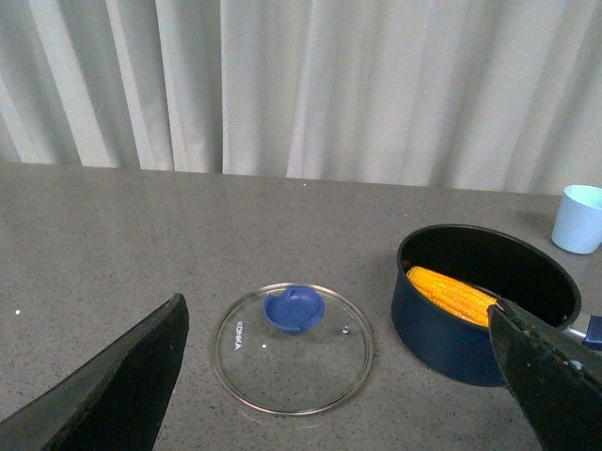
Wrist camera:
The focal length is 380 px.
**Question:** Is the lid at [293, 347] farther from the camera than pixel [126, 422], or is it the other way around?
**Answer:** The lid at [293, 347]

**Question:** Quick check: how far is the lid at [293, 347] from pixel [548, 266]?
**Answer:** 0.277 m

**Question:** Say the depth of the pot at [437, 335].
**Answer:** 0.343 m

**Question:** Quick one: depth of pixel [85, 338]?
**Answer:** 0.396 m

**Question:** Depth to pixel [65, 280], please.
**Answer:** 0.478 m

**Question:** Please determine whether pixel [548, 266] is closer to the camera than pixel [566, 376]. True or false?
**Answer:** False

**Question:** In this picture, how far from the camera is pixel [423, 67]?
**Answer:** 0.616 m

